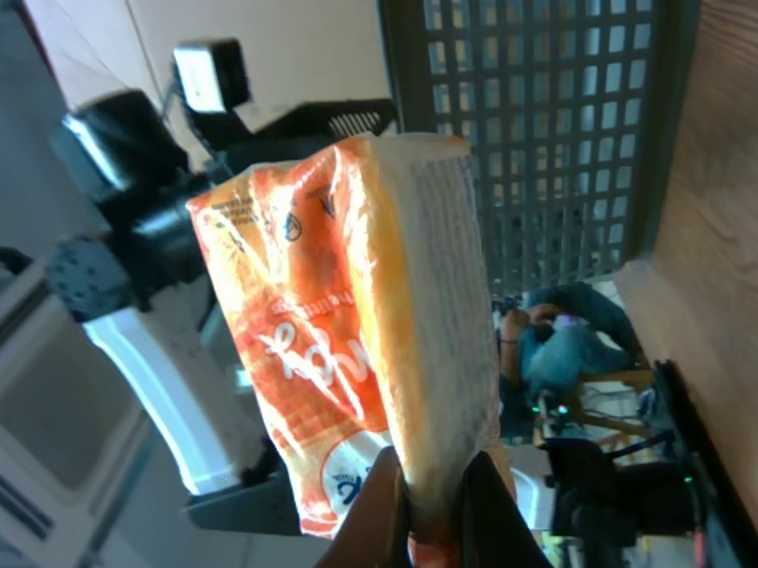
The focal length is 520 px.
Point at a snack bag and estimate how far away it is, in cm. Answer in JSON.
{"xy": [371, 221], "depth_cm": 7.3}
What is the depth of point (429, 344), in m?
0.079
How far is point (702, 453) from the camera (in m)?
0.500
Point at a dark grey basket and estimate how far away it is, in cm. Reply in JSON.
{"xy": [522, 72], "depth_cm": 46.2}
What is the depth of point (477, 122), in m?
0.488
